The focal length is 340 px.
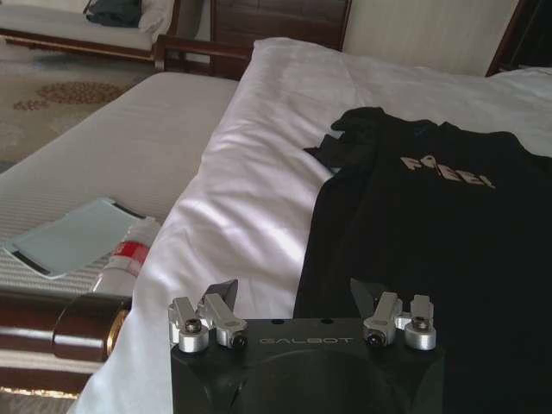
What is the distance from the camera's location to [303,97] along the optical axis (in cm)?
87.3

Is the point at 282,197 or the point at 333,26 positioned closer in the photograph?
the point at 282,197

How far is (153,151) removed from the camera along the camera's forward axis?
0.894m

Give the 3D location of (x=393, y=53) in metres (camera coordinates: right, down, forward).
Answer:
(1.167, -1.590, 3.404)

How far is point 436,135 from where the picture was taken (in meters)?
0.710

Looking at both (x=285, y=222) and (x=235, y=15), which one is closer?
(x=285, y=222)

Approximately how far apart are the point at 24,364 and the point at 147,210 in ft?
1.040

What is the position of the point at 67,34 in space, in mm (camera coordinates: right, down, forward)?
(-1721, -1455, 2755)

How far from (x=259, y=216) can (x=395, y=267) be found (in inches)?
6.43

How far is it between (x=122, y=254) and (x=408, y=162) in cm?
48.3

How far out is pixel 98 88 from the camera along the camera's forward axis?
105.20 inches

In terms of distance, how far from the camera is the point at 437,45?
334.2 centimetres

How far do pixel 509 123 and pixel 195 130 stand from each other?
0.884 metres

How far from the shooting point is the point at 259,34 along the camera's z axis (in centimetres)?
292.1

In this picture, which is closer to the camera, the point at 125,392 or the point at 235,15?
the point at 125,392

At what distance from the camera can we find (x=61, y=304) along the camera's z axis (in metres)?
0.313

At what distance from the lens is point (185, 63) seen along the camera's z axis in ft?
11.136

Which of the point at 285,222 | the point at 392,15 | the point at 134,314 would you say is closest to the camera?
the point at 134,314

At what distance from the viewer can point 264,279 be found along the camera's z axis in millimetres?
332

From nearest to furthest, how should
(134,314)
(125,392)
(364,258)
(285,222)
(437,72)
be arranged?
(125,392) < (134,314) < (364,258) < (285,222) < (437,72)

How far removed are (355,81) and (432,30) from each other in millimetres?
2902

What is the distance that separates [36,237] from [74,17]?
3213 mm

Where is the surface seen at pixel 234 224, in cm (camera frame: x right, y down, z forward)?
(-5.1, 1.5, 39.7)
